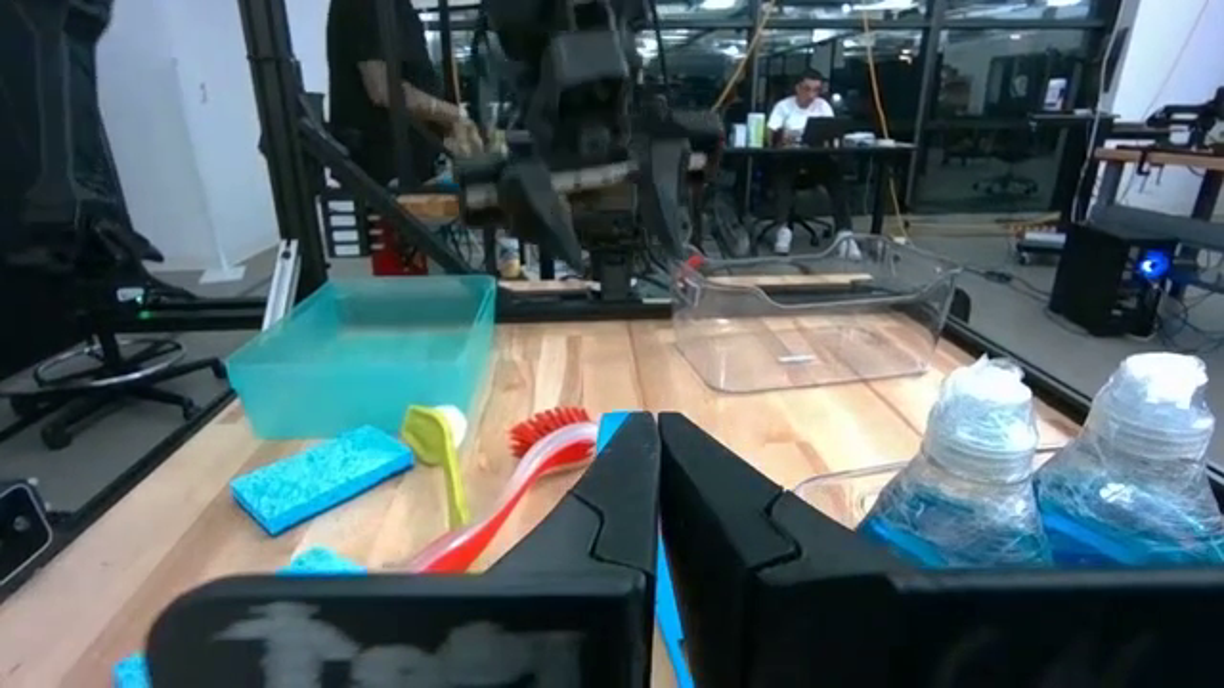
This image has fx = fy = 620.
Question: After rotating the frame by 180°, which direction from the blue sponge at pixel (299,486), right or left, would you look to find the small blue bottle at pixel (1123,488)?
Answer: left

Question: If the small blue bottle at pixel (1123,488) were nudged slightly to the left in the image, would the gap between it and the blue sponge in the photo shrink?
Answer: yes

Question: If a depth image from this camera shows near things brighter, would the small blue bottle at pixel (1123,488) appear brighter than the blue sponge?
Answer: yes

Question: If the two were slid sideways, each keeping its distance from the camera, until they overlapped in the picture, which of the blue sponge or the small blue bottle at pixel (1123,488) would be on top?
Answer: the small blue bottle

